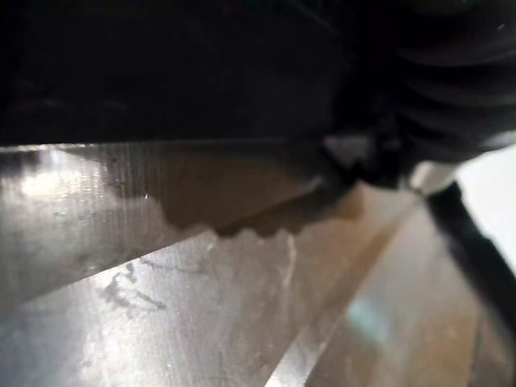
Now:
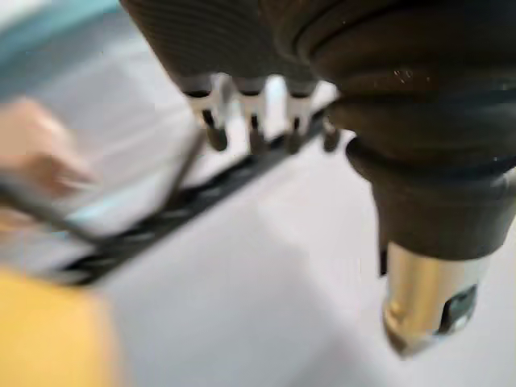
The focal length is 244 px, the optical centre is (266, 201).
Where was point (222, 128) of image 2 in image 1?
moved
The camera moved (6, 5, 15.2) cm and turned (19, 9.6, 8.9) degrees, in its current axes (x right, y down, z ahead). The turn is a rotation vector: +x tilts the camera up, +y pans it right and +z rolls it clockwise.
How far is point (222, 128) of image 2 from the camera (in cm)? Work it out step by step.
Same point in image 1: it moved, so can't triangulate
Depth by eye ≈ 13.9 cm
